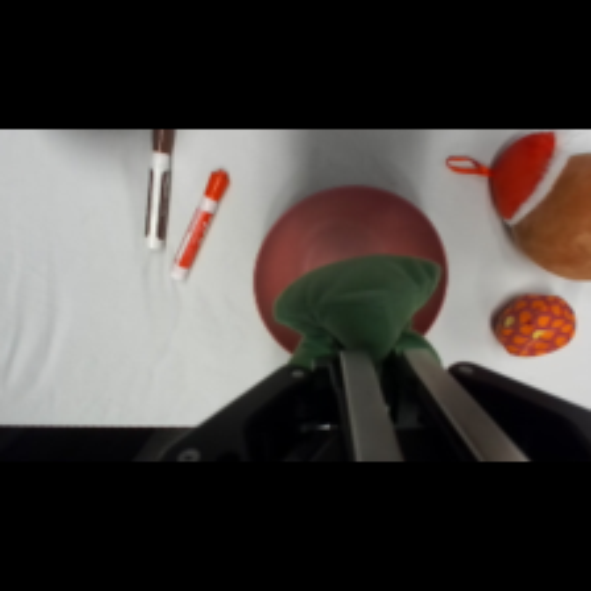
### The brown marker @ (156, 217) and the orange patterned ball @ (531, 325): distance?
39.0 cm

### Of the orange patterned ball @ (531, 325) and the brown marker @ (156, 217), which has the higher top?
the orange patterned ball

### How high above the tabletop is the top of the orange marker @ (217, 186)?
1.6 cm

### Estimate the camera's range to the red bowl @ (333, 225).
32.0 cm

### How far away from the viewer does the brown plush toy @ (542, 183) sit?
26.7 cm

